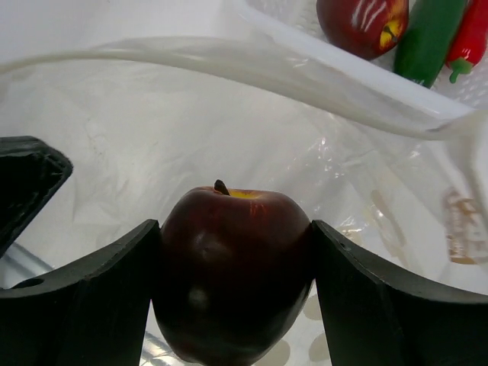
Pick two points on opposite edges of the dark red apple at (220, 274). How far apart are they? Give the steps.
Physical span ~ 6.5 cm
Opposite edges: (157, 261), (308, 293)
Span in the image = sqrt((308 - 157)**2 + (293 - 261)**2) = 154 px
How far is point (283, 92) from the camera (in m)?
0.332
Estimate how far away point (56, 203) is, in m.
0.339
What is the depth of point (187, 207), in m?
0.121
